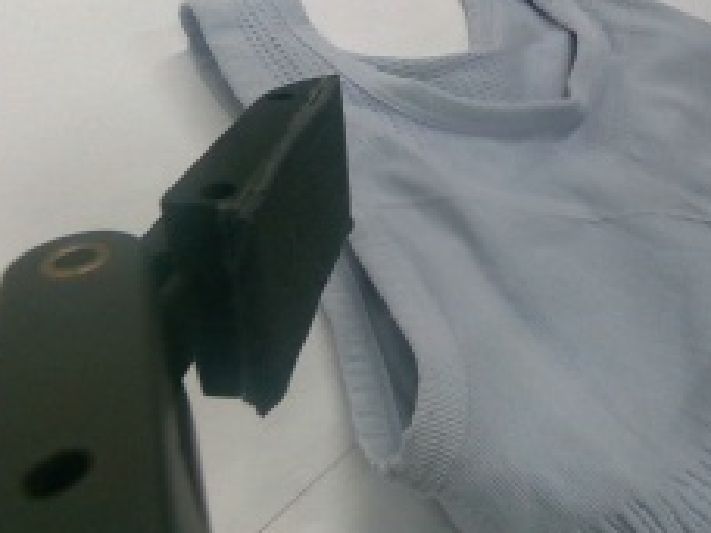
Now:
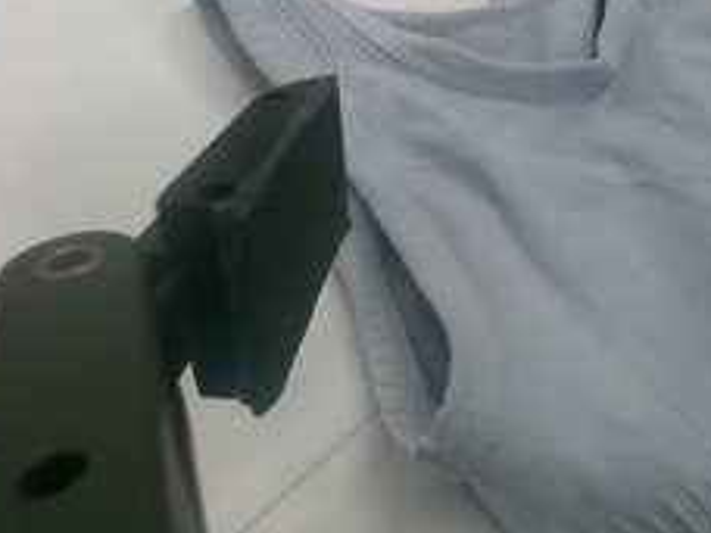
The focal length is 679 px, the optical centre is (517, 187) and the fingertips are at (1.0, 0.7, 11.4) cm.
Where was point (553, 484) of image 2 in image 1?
[515, 498]
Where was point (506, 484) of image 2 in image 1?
[471, 500]
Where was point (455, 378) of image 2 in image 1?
[423, 400]
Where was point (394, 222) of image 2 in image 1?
[372, 257]
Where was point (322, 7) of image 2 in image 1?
[309, 53]
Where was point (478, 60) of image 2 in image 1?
[456, 101]
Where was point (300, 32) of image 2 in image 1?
[288, 78]
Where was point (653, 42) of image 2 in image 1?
[622, 83]
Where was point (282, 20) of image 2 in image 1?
[270, 65]
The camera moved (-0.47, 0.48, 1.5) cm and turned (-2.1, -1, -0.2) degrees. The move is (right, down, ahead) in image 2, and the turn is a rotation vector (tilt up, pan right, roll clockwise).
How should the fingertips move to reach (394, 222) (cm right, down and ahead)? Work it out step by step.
Same point in image 1: (372, 257)
Lens distortion: small
With the camera's turn undone = (372, 257) rotated by (2.1, 1, 0.2) degrees = (385, 231)
Parallax in x = 385 − 394 = -9 px, too small to triangulate
Depth by eye ≈ 21.6 cm
Right of the camera = (x − centre x) × depth ÷ focal length = (394 − 517) × 21.6 ÷ 679 = -3.9 cm
Down from the camera = (y − centre y) × depth ÷ focal length = (222 − 187) × 21.6 ÷ 679 = 1.1 cm
Offset = (right, down, depth) − fingertips = (-3.9, 1.1, 21.6) − (1.0, 0.7, 11.4) = (-4.9, 0.4, 10.2) cm
If I closed now, would that point be between the fingertips? no
